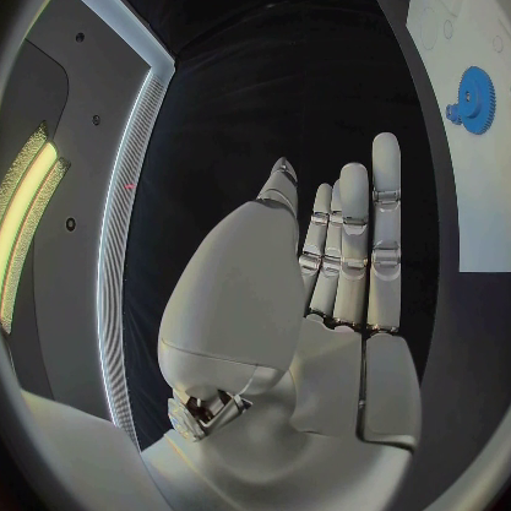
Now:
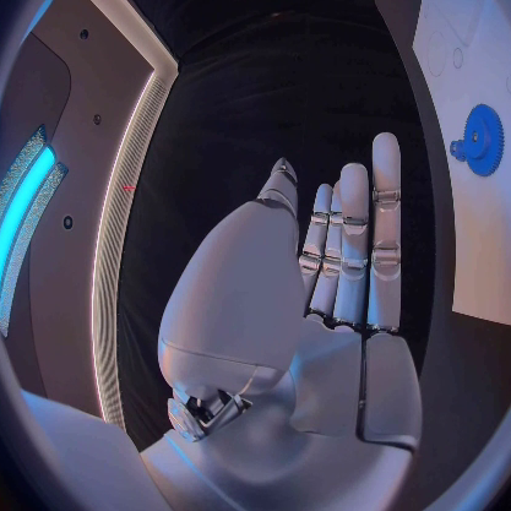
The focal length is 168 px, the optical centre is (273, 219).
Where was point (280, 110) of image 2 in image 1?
[279, 99]
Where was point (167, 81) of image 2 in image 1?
[164, 78]
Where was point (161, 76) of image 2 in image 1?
[158, 73]
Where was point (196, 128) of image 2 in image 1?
[196, 121]
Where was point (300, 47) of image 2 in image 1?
[297, 35]
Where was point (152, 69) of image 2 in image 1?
[149, 66]
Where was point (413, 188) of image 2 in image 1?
[414, 168]
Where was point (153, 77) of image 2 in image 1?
[151, 75]
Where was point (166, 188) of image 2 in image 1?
[167, 183]
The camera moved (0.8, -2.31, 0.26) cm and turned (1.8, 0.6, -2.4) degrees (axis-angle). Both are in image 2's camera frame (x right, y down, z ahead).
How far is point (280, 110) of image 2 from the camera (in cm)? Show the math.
In image 1: (279, 99)
Lens distortion: too large to triangulate
Depth ≈ 76.5 cm
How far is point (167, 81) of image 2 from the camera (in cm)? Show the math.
In image 1: (164, 78)
Lens distortion: too large to triangulate
Depth ≈ 128.5 cm
